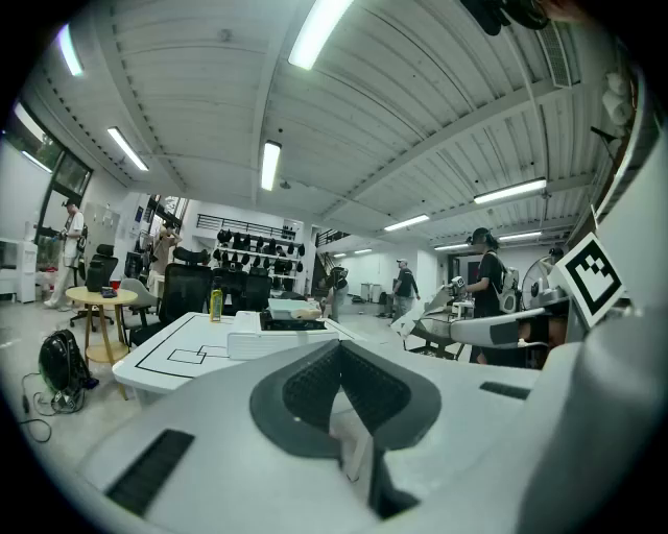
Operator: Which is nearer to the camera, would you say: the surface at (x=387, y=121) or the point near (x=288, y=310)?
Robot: point near (x=288, y=310)
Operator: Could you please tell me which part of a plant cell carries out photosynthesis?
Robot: The chloroplast
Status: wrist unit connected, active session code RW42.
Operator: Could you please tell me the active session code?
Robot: It is RW42.
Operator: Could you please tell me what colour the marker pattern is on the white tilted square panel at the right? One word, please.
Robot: Black
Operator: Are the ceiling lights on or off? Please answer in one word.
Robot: On
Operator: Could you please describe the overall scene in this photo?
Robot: This is a wide fisheye view of a bright indoor workspace with a white ribbed ceiling and long strip lights. Several people are standing around the room, among white tables, black office chairs and a small round wooden table. A pale gripper with dark jaws fills the foreground.
